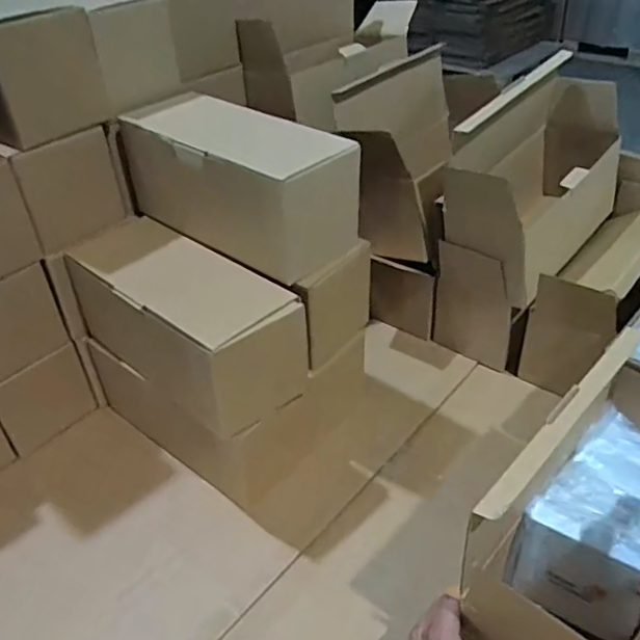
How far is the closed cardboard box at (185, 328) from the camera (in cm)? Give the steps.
Edges: (89, 240), (295, 399)
Real size ≈ 24.3 cm
Size in the image = √((295 - 89)² + (399 - 240)²) = 260 px
Focal length ≈ 610 px
Distance = focal length × real size / size in the image = 610 × 24.3 / 260 = 57.0 cm
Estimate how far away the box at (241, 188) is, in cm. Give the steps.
Edges: (124, 151), (357, 225)
Real size ≈ 22.8 cm
Size in the image = √((357 - 124)² + (225 - 151)²) = 244 px
Distance = focal length × real size / size in the image = 610 × 22.8 / 244 = 57.0 cm
